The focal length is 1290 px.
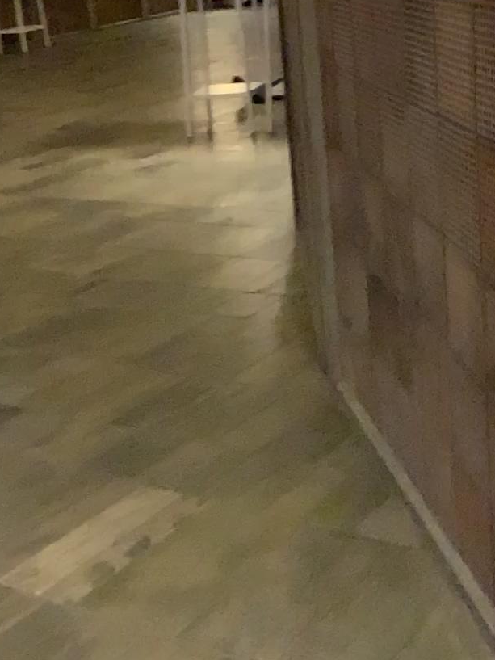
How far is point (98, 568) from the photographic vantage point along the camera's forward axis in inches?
125

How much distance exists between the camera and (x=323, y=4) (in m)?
3.44

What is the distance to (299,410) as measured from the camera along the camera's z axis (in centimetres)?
403

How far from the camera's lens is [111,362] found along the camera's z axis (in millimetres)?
4586

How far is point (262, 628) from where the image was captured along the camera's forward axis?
2.85 m

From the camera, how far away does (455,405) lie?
2.79 meters

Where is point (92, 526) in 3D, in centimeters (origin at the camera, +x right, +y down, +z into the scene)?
(-41, 52, 340)

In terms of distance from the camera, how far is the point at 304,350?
4463 millimetres

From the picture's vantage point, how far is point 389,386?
3419mm

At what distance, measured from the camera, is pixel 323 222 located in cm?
377
